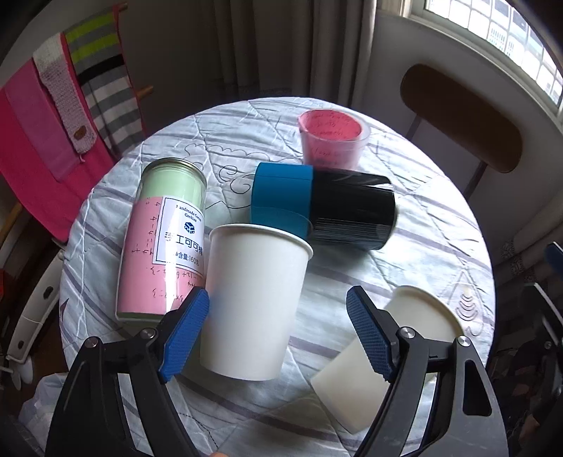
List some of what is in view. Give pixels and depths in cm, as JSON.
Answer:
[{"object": "upright pink cup", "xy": [333, 141], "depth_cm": 16.5}, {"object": "round table", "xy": [415, 253], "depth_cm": 17.6}, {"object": "blue-and-black tin", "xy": [322, 204], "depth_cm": 14.4}, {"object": "pink-and-green labelled jar", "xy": [165, 236], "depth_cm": 13.0}, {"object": "plain white paper cup", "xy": [252, 302], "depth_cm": 11.1}]

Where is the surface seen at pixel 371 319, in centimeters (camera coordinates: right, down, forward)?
(4.0, 3.7, 8.0)

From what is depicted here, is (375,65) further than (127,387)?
Yes

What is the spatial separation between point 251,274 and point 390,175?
208 millimetres

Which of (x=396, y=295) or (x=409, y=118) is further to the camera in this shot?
(x=409, y=118)

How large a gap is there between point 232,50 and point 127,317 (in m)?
1.111

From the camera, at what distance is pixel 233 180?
226 millimetres

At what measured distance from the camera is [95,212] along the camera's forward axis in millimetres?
212

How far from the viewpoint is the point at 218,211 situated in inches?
8.14

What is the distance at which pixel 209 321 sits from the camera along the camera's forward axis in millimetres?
110

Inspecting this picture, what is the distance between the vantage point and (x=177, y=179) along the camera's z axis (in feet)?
0.518

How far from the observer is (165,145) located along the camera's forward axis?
271 mm

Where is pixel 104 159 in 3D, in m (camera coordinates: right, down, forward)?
(-0.722, -0.304, 0.656)

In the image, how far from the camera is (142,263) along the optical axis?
114 millimetres

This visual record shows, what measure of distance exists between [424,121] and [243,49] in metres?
0.799

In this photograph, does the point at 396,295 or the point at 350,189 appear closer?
the point at 396,295

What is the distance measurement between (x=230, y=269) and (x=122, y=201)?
20.4cm

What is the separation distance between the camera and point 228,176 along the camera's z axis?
0.753 ft
